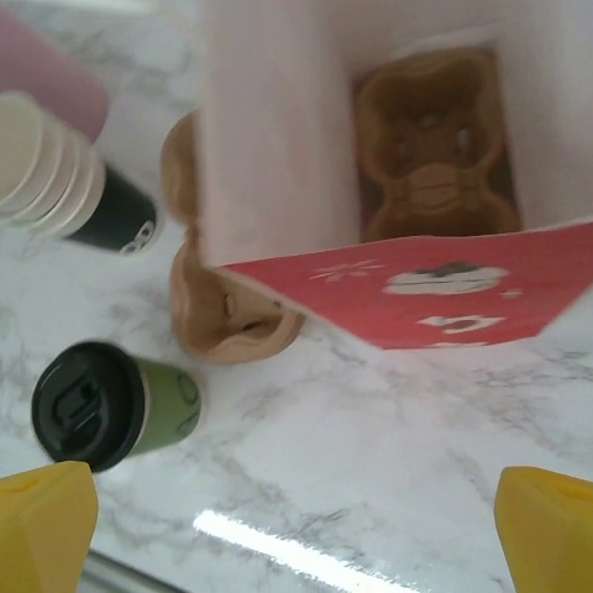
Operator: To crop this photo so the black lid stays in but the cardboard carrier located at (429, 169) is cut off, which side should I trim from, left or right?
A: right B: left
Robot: A: right
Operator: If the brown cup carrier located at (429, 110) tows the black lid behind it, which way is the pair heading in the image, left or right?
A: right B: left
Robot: A: right
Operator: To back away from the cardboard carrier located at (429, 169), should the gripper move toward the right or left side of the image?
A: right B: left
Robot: B: left
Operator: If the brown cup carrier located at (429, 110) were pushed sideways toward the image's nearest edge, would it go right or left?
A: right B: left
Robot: A: right
